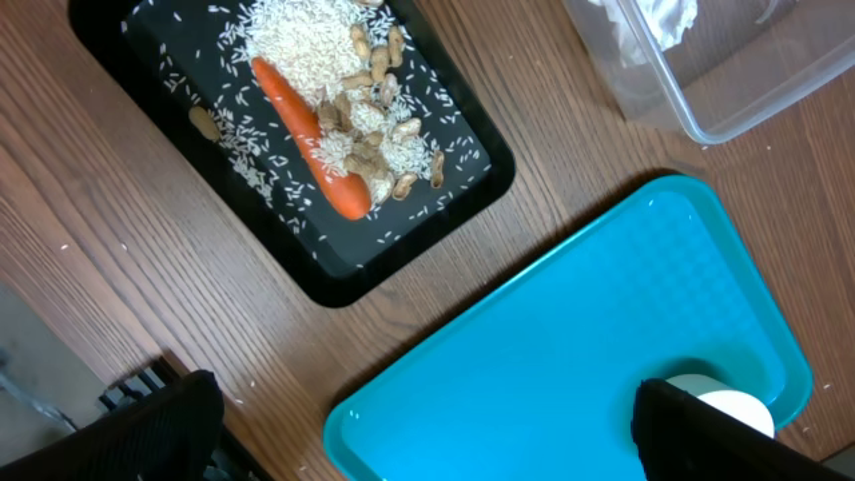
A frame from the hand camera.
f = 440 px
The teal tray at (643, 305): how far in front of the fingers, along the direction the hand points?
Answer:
263mm.
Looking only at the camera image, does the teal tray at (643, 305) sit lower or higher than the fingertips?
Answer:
Higher.
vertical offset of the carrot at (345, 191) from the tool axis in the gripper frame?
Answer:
37mm down.
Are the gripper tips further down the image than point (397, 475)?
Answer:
No.
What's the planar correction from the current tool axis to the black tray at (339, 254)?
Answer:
74mm left, 97mm down.
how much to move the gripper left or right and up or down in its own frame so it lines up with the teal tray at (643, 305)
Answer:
198mm right, 156mm down.
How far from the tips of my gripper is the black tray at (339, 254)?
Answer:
279mm.
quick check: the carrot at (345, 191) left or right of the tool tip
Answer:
Left.
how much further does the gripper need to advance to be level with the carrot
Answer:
236mm.
